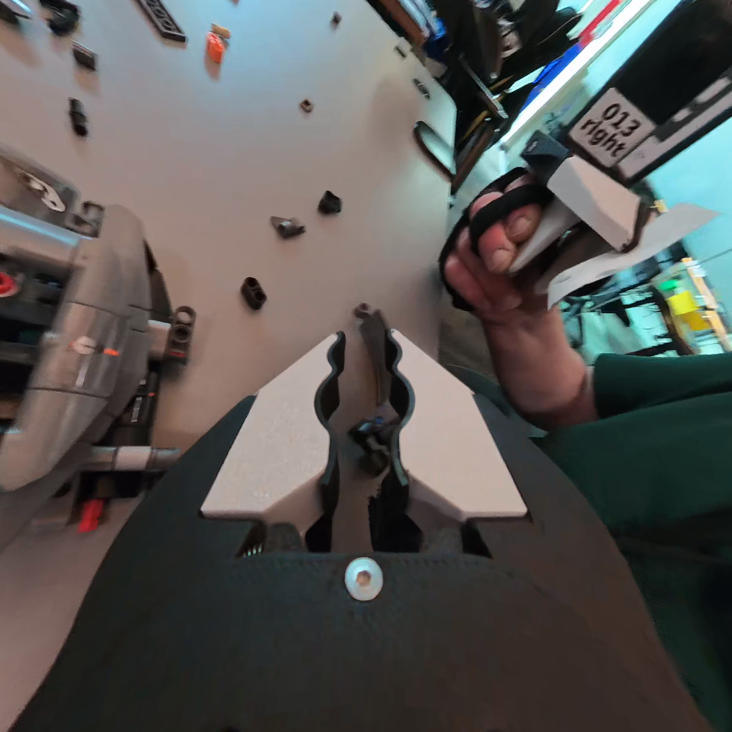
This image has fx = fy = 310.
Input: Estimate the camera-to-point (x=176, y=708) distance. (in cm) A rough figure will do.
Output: 4 cm.
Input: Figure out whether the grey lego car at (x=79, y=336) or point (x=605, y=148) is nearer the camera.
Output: The grey lego car at (x=79, y=336).
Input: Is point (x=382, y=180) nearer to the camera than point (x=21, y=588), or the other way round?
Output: Point (x=21, y=588).
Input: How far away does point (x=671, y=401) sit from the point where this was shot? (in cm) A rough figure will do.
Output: 32 cm.
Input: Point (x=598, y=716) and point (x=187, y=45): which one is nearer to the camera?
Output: Point (x=598, y=716).
